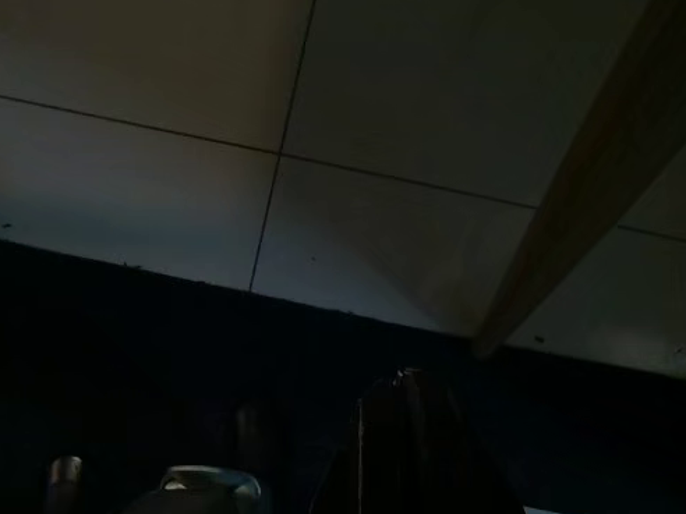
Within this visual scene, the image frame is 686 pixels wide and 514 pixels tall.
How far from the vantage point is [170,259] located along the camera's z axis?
2.141 feet

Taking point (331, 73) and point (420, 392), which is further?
point (331, 73)

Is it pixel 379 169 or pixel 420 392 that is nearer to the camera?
pixel 420 392

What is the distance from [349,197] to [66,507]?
1.501 ft

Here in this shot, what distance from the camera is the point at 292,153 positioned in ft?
2.27

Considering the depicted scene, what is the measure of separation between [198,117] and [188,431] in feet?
1.21

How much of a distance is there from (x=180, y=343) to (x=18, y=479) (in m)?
0.21

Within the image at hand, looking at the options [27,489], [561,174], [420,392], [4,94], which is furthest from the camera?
[4,94]

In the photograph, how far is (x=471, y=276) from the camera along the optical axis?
66.9 centimetres

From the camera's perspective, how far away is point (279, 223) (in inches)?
26.47

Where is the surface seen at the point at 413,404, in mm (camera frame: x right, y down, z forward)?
(11, 23, 88)

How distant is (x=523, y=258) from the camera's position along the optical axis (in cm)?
44.8

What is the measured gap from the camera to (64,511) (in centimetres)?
57.7

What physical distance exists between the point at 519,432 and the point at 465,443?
1.949ft

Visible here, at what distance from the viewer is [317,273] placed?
2.172 feet

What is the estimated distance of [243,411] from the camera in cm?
61.8

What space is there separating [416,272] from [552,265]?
274mm

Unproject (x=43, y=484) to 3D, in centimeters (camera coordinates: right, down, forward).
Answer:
(-31.3, 23.8, 58.4)

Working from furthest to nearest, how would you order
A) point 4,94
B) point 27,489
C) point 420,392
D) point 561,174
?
point 4,94 > point 27,489 > point 561,174 > point 420,392

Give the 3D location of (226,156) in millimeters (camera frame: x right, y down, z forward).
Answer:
(-140, -120, 685)

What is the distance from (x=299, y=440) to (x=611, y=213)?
419mm

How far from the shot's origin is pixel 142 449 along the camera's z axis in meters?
0.60

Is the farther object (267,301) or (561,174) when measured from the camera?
(267,301)
